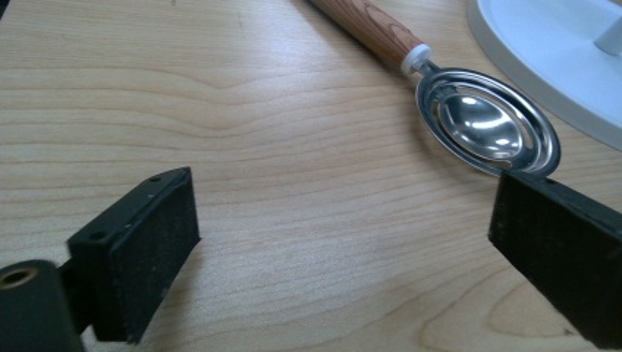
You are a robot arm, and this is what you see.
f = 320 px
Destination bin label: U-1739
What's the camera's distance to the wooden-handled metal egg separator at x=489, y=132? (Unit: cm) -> 15.0 centimeters
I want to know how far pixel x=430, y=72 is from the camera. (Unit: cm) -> 16.4 centimeters
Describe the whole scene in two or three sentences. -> A pale wood-grain surface fills most of the view, with two black gripper jaws reaching in from the left and right edges. Toward the upper right lies a shiny metal egg separator with a brown wooden handle. Part of a white object with a curved rim and a short post is visible in the top right corner.
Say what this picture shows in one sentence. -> A metal egg separator with a wooden handle lies on a wood-grain surface, with black gripper jaws visible at the left and right edges.
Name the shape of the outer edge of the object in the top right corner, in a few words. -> Smoothly curved, rounded
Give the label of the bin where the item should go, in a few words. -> U-1739
